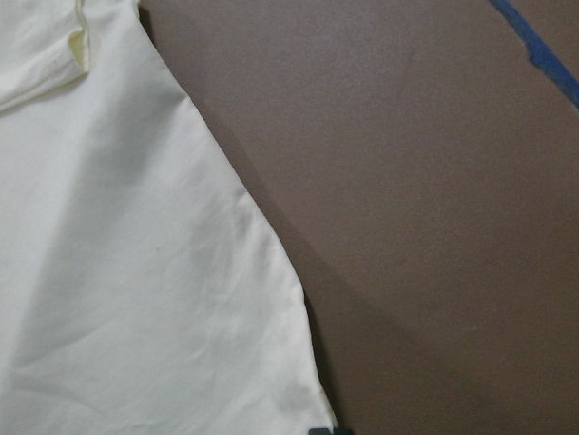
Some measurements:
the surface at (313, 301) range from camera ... 20 centimeters.
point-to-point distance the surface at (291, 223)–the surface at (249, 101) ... 7 centimeters.
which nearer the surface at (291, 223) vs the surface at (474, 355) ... The surface at (474, 355).
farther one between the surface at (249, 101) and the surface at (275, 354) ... The surface at (249, 101).
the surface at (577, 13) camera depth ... 19 centimeters.
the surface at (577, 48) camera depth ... 19 centimeters.
